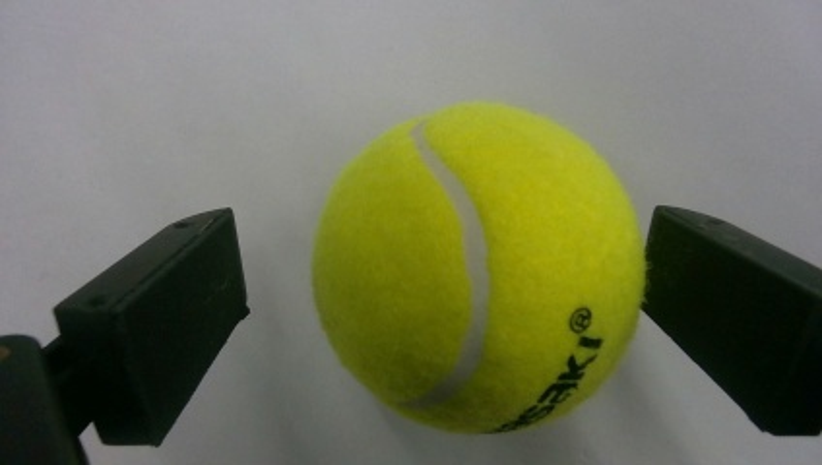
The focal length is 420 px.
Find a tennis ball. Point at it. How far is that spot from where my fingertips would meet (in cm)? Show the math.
Where the fingertips would meet: pixel (443, 256), depth ≈ 11.2 cm
Tennis ball: pixel (481, 262), depth ≈ 6.0 cm
Ahead = object depth - fingertip depth = 6.0 - 11.2 = -5.2 cm
Right of the fingertips ≈ 0.1 cm
Down from the fingertips ≈ -0.2 cm
Distance = sqrt(ahead^2 + right^2 + down^2) = sqrt((-5.2)^2 + 0.1^2 + (-0.2)^2) = 5.2 cm
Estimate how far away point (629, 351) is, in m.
0.120
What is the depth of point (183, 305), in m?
0.072
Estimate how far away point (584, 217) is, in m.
0.063
